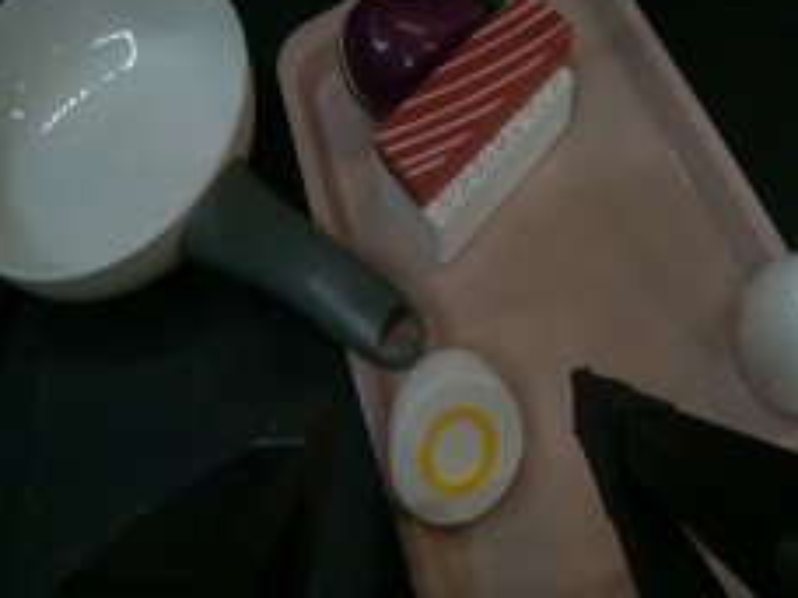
Prompt: Would the claim 'the cake slice at (470, 89) sits to the left of the white saucepan at (120, 117) from the camera's view' be accurate?
Response: No.

Prompt: Suppose a straight sweep across the picture passes the white saucepan at (120, 117) and then the cake slice at (470, 89). Does it end on the left or right side?
Response: Right.

